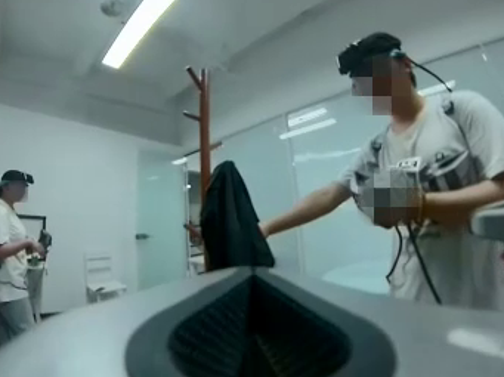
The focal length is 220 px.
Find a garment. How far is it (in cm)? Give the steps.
Position in the image: (231, 221)
Opposite edges: (200, 230), (255, 212)
Size in the image = √((255 − 200)² + (230 − 212)²) = 58 px
Physical size ≈ 16.2 cm
Depth = focal length × physical size / size in the image = 220 × 16.2 / 58 = 61.4 cm
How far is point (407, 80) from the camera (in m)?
0.602
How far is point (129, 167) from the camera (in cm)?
313.1
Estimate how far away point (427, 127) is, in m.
0.555
